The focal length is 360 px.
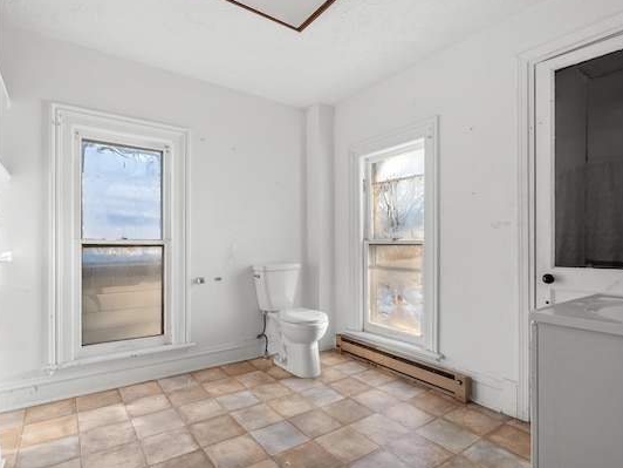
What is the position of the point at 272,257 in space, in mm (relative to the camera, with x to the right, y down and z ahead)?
(-362, 212, 3286)

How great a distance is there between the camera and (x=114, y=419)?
208 cm

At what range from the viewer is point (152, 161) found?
107 inches

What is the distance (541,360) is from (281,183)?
8.27ft

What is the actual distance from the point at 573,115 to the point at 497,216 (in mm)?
635

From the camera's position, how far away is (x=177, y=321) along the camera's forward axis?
2.76 meters

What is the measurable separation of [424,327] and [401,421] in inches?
30.3

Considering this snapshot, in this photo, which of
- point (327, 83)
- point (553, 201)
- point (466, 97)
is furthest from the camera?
point (327, 83)

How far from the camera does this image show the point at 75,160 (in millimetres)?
2384

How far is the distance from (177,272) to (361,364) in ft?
5.48

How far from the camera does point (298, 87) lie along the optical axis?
3.07 meters

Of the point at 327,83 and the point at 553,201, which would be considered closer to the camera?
the point at 553,201

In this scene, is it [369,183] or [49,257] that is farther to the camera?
[369,183]

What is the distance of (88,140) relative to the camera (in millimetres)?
2463

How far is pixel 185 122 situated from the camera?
9.25ft

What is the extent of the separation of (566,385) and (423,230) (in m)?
1.68

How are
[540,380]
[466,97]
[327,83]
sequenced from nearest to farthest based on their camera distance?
[540,380]
[466,97]
[327,83]

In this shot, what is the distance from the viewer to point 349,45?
245 centimetres

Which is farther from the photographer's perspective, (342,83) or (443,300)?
(342,83)

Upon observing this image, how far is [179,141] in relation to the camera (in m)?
2.79

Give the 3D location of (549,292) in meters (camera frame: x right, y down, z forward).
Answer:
(1.29, 0.32, 2.05)

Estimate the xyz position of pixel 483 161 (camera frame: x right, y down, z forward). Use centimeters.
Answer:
(106, -45, 233)

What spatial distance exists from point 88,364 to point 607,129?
10.8 ft
